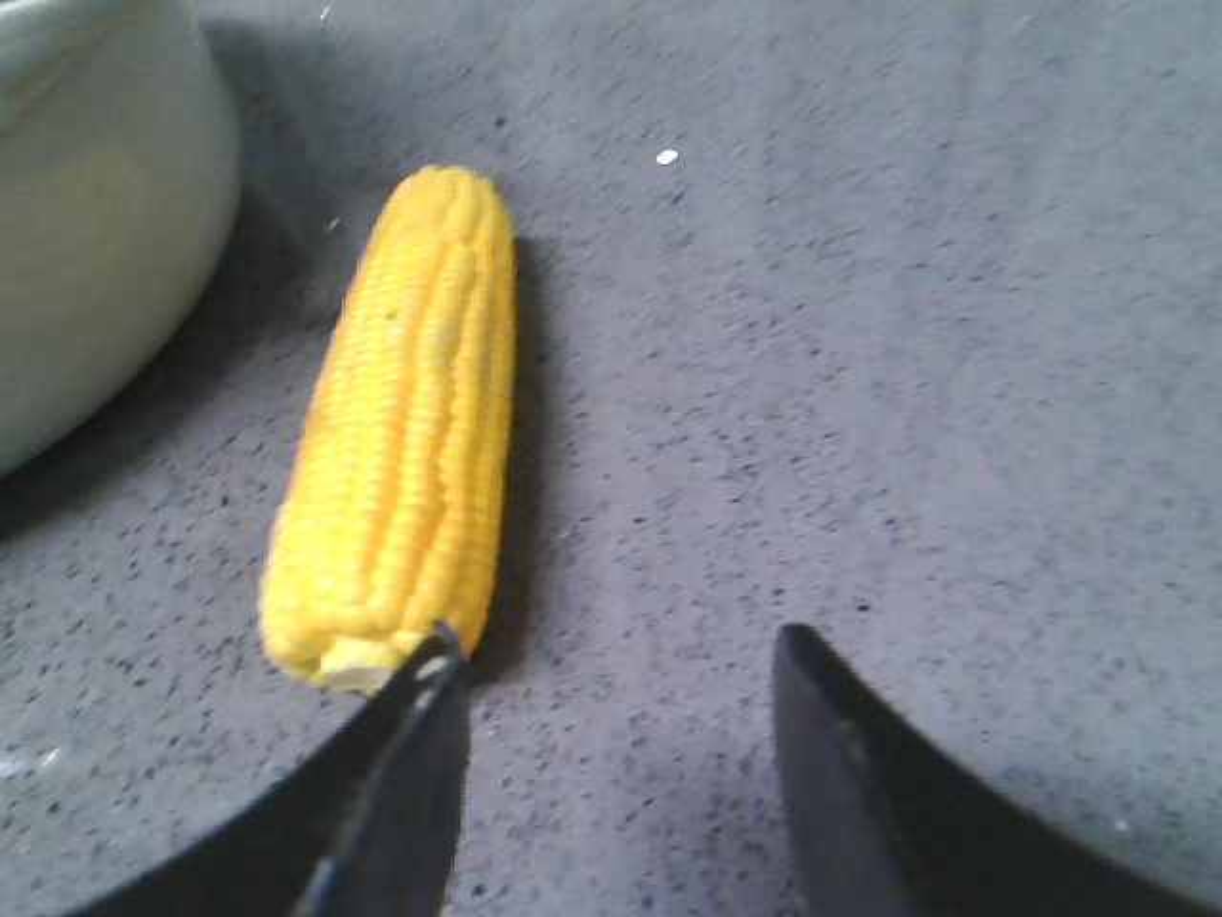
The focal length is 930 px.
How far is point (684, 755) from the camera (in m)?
0.212
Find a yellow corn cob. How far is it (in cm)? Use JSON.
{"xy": [388, 520], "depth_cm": 19.7}
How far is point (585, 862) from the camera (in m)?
0.200
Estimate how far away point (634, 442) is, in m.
0.264
